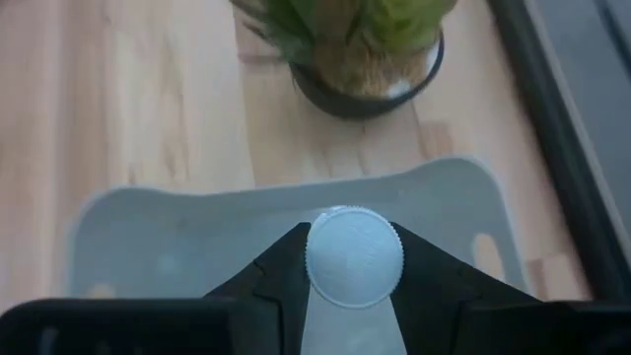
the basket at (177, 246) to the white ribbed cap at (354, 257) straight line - 16.0 cm
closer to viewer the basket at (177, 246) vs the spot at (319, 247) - The spot at (319, 247)
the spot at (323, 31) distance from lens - 15.7 cm
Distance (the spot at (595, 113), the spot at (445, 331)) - 28.9 cm
